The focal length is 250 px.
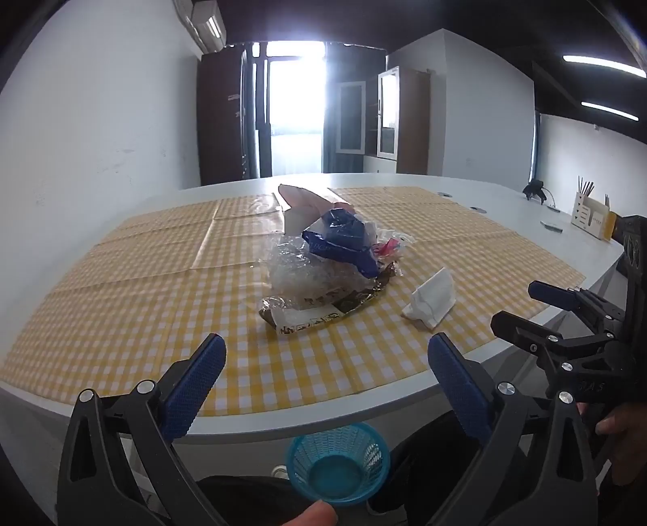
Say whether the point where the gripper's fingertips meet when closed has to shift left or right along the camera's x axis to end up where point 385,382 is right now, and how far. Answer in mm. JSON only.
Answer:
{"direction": "right", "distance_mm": 52}

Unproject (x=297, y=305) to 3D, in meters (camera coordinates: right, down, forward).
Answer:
(-0.033, 0.043, 0.278)

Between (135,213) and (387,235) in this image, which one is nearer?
(387,235)

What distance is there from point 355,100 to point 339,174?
2.448 metres

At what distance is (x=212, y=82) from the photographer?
5.742ft

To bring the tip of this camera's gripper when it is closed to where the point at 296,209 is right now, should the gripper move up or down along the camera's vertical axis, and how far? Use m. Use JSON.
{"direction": "up", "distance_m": 0.139}

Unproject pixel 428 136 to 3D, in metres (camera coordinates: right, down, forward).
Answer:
(1.122, -1.444, 2.321)

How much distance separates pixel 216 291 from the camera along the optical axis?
31.8 centimetres

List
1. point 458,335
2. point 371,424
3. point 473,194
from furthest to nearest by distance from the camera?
1. point 473,194
2. point 371,424
3. point 458,335

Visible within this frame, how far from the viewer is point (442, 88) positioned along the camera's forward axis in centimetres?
188.0

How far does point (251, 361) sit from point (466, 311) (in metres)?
0.263

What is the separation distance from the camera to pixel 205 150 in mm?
2094

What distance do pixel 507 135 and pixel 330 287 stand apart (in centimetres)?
334.8

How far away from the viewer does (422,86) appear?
6.639 feet

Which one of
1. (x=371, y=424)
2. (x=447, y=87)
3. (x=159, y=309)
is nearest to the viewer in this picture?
(x=159, y=309)

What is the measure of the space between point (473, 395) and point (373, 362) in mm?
157

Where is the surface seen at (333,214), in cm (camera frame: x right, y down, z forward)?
(0.8, -6.8, 31.6)

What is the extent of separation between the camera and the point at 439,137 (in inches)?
85.88

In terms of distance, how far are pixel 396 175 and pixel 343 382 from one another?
128.5 cm

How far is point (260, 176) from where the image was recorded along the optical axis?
3387 millimetres

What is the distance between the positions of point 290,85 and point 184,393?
3.896 metres

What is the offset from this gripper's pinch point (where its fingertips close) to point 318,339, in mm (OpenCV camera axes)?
(-8, 40, 119)

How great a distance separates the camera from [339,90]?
2.811m

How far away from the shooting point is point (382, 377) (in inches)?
8.07

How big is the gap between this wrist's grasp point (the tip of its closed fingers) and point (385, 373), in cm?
11.4

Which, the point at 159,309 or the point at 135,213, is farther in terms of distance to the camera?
the point at 135,213

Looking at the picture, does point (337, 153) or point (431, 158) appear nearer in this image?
point (431, 158)
